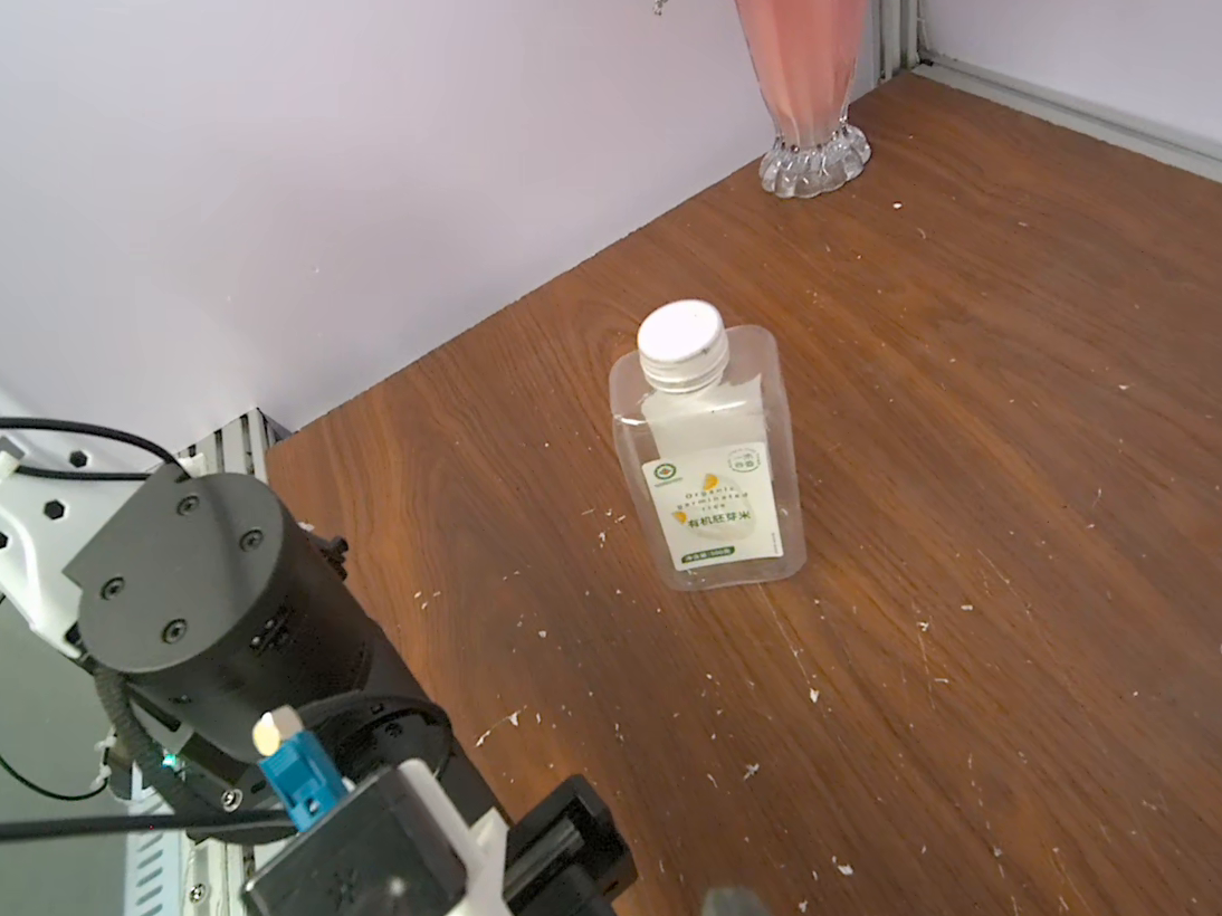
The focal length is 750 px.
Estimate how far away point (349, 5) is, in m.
0.551
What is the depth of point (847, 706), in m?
0.377
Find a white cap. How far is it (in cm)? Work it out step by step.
Position in the image: (684, 331)
Edges: (676, 300), (688, 390)
Size in the image = sqrt((688 - 676)^2 + (390 - 300)^2) = 91 px
True size ≈ 4.1 cm
Depth = focal length * true size / size in the image = 750 * 4.1 / 91 = 33.8 cm
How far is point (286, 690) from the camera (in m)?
0.217
